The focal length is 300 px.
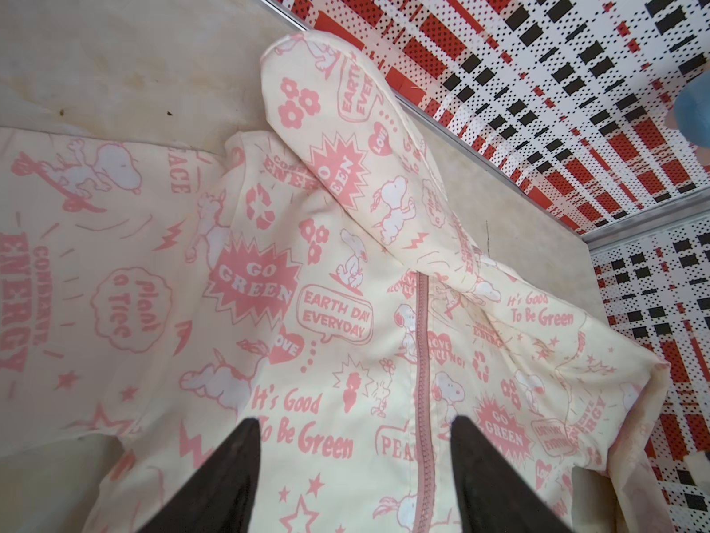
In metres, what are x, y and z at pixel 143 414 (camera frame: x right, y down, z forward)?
(-0.109, 0.071, 0.154)

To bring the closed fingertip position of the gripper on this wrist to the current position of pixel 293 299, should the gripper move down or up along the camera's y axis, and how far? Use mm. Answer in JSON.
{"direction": "up", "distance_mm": 27}

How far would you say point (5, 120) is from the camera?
0.17 metres

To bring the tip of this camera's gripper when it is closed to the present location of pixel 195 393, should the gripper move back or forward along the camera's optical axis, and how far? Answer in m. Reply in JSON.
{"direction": "forward", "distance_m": 0.058}

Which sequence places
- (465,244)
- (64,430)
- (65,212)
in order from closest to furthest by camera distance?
1. (64,430)
2. (65,212)
3. (465,244)

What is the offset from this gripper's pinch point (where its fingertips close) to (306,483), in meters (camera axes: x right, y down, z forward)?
(-0.029, 0.076, 0.091)

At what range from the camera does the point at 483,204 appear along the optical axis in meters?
0.45

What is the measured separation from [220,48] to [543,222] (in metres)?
0.56

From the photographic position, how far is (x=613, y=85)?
1.385 ft

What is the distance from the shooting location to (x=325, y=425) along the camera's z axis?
20.9 cm

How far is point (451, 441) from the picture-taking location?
0.09 metres

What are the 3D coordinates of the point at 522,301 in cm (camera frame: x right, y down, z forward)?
(18.5, 3.6, 33.1)

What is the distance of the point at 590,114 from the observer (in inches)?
18.33

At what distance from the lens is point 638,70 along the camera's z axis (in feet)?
1.32

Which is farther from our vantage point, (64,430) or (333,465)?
(333,465)

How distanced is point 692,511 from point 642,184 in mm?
526

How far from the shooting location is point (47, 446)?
0.14 metres

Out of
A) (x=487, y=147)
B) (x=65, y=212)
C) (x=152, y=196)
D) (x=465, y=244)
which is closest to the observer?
(x=65, y=212)

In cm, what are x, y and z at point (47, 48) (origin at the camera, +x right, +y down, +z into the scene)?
(-19.7, -13.1, 18.9)

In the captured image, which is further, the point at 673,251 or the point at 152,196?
the point at 673,251

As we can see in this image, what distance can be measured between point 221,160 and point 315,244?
0.318 ft

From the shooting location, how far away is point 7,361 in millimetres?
137

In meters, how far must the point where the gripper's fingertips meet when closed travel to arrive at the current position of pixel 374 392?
0.15

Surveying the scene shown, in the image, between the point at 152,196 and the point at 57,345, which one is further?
the point at 152,196

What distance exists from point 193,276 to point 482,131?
507mm

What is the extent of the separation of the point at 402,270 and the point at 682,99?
41.7 cm

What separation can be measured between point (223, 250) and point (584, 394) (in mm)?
420
